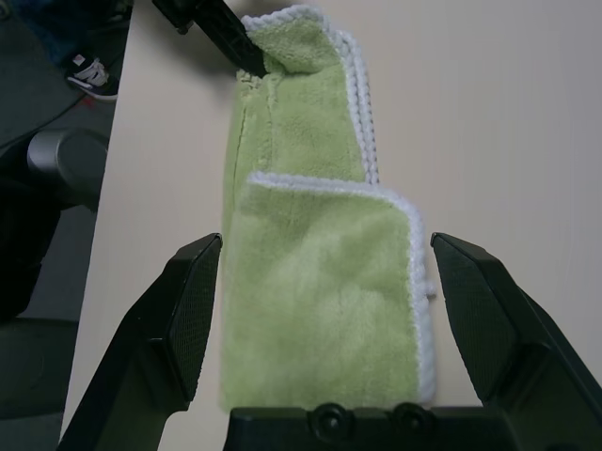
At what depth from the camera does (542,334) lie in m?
0.075

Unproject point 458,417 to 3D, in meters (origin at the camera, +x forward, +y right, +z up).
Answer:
(0.060, 0.027, -0.032)

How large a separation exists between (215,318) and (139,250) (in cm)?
8.1

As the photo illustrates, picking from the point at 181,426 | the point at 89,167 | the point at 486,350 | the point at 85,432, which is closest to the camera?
the point at 85,432

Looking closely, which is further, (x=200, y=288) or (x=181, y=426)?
(x=181, y=426)

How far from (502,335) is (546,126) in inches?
10.02

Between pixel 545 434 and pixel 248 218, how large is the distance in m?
0.214

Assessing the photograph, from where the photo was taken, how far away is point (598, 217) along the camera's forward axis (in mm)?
246

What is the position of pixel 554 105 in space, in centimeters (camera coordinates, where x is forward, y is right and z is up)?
(27.4, 19.4, 9.0)

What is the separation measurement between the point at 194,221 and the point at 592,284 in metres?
0.276

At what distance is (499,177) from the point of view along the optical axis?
10.37 inches

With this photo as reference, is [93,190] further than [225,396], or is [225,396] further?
[93,190]

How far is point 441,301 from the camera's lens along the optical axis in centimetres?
24.5

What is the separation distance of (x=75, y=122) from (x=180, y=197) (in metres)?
1.254

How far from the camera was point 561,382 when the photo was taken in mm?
69

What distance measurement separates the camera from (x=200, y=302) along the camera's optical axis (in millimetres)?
108

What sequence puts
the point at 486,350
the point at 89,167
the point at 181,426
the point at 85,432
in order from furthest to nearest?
the point at 89,167, the point at 181,426, the point at 486,350, the point at 85,432

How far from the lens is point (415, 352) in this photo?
0.751ft

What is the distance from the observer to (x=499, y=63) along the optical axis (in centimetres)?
29.0

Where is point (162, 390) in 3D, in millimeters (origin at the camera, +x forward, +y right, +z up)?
(88, -32, -39)

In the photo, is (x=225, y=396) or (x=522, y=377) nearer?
(x=522, y=377)

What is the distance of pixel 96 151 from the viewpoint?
46.7cm

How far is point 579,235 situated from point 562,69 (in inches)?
5.23
